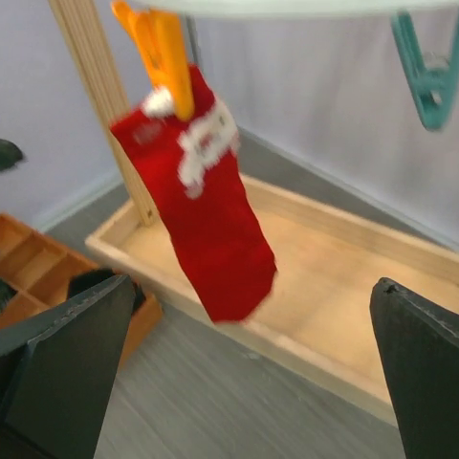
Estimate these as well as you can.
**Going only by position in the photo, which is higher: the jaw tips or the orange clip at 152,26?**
The orange clip at 152,26

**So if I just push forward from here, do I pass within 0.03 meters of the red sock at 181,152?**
No

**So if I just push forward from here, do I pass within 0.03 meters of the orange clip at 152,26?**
No

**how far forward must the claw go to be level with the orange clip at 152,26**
~13.2 centimeters

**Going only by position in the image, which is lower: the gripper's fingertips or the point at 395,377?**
The point at 395,377

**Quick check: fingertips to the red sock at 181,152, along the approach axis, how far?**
~12.0 centimeters

